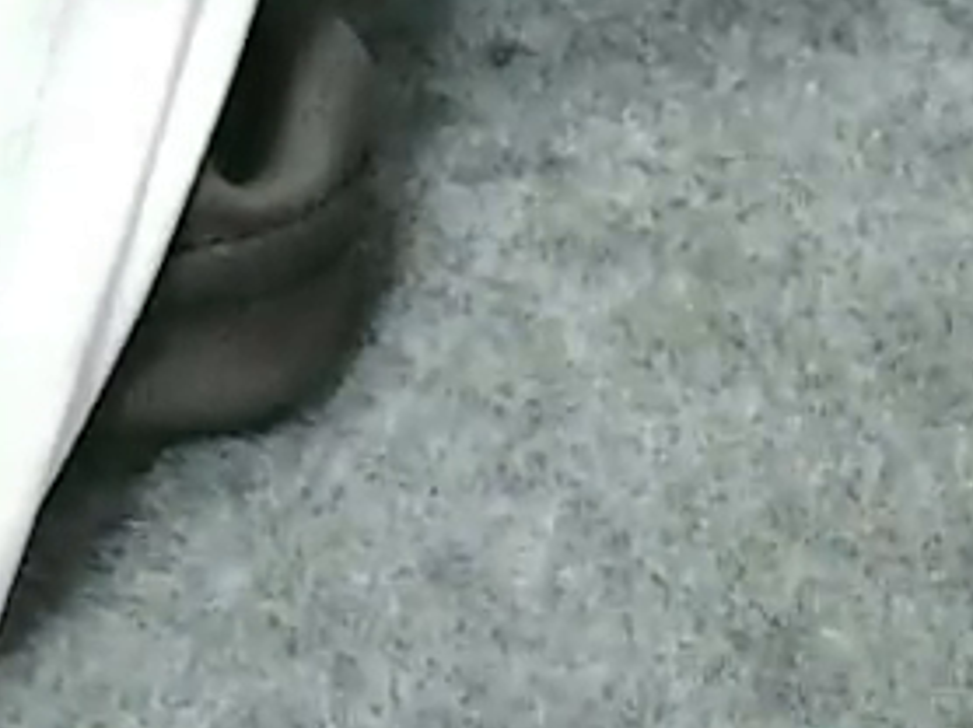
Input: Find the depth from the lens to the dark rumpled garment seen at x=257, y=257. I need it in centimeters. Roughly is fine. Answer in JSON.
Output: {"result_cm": 15}
